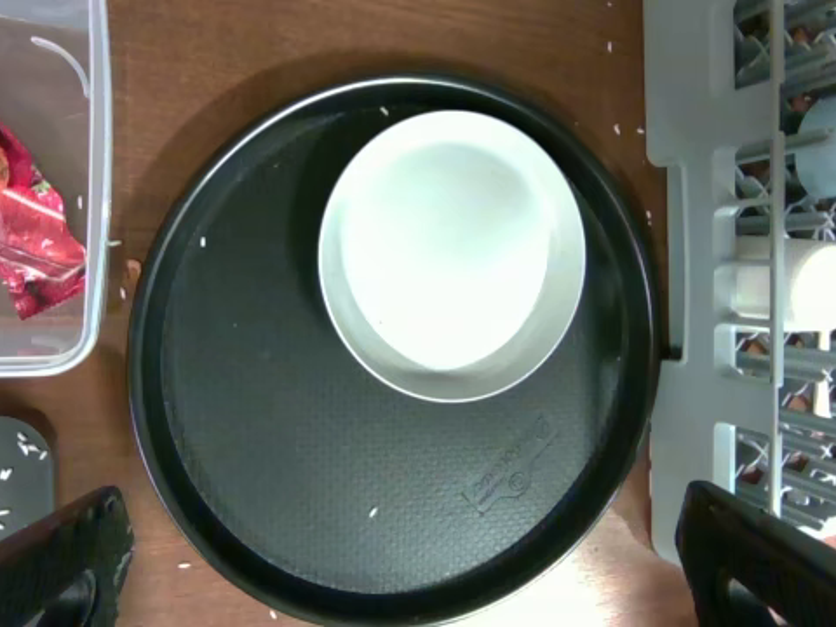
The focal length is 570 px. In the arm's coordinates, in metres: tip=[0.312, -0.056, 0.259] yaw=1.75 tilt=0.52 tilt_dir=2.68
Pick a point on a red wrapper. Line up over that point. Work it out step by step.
Red wrapper: at (11, 227)
Where the gripper would land: (267, 348)
Error right in the image ≈ -0.131 m
Error up in the image ≈ 0.068 m
Image right, in the arm's axes = (cos(yaw), sin(yaw)) = (cos(1.75), sin(1.75)) = (-0.178, 0.984)
Image up, in the arm's axes = (-sin(yaw), cos(yaw)) = (-0.984, -0.178)
Move = error right · image right + error up · image up = -0.131 · (-0.178, 0.984) + 0.068 · (-0.984, -0.178) = (-0.044, -0.141) m
Goal = tip + move = (0.312, -0.056) + (-0.044, -0.141) = (0.268, -0.197) m
Distance to move = √((-0.044)² + (-0.141)²) = 0.148 m
Lined up before moving (within 0.02 m)? 0.148 ≥ 0.02, so no
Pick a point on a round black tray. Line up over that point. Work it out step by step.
Round black tray: at (375, 504)
Where the gripper would land: (267, 348)
Error right in the image ≈ 0.070 m
Error up in the image ≈ -0.107 m
Image right, in the arm's axes = (cos(yaw), sin(yaw)) = (cos(1.75), sin(1.75)) = (-0.178, 0.984)
Image up, in the arm's axes = (-sin(yaw), cos(yaw)) = (-0.984, -0.178)
Move = error right · image right + error up · image up = 0.070 · (-0.178, 0.984) + (-0.107) · (-0.984, -0.178) = (0.093, 0.088) m
Goal = tip + move = (0.312, -0.056) + (0.093, 0.088) = (0.405, 0.032) m
Distance to move = √(0.093² + 0.088²) = 0.128 m
Lined up before moving (within 0.02 m)? 0.128 ≥ 0.02, so no
